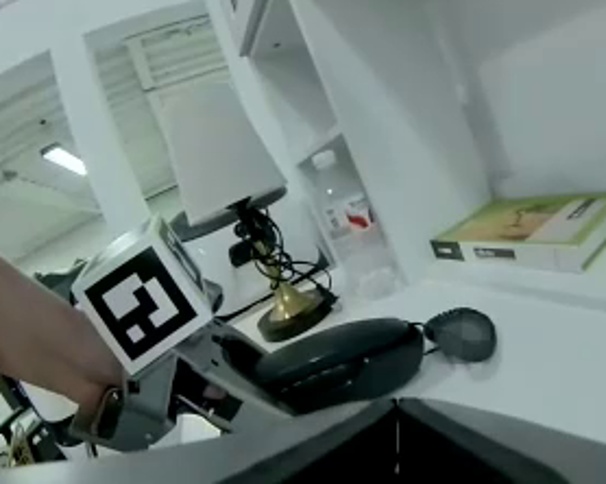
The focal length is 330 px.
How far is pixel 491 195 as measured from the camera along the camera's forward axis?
1.651 feet

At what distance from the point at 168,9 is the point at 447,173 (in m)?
2.354

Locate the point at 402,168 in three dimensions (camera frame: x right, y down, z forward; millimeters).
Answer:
(140, -107, 454)

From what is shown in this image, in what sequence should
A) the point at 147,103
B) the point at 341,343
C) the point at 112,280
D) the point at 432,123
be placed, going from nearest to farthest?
1. the point at 112,280
2. the point at 341,343
3. the point at 432,123
4. the point at 147,103

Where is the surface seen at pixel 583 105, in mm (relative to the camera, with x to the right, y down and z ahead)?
(348, -179, 299)

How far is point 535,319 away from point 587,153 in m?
0.262

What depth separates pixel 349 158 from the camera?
1.482ft

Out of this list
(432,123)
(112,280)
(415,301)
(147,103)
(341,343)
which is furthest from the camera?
(147,103)

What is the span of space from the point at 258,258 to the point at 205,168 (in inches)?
6.02

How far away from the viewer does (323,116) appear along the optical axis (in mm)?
689

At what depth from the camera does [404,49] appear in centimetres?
44.2

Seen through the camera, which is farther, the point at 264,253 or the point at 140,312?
the point at 264,253

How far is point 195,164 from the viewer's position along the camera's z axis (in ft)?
1.541

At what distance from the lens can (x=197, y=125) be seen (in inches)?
18.14

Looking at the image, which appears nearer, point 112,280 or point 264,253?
point 112,280

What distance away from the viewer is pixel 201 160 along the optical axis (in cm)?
46.6

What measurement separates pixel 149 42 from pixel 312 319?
9.066 ft

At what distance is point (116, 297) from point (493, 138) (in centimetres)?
54.2

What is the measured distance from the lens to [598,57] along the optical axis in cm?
25.3

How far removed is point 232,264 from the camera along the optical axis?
3.827 ft

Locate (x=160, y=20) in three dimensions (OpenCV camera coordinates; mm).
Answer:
(-1055, -1462, 2027)

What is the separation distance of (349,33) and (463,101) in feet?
0.737

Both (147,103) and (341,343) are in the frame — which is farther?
(147,103)
